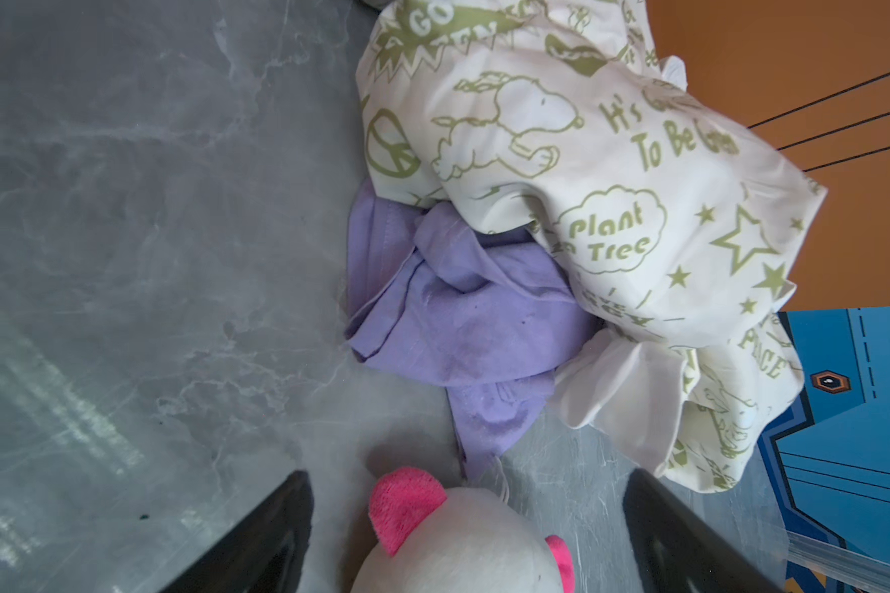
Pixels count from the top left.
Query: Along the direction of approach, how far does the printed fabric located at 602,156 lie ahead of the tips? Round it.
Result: 8cm
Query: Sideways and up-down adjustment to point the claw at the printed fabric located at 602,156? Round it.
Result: 5cm right, 7cm up
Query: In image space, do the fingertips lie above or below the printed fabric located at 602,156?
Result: below
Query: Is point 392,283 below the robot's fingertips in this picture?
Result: no
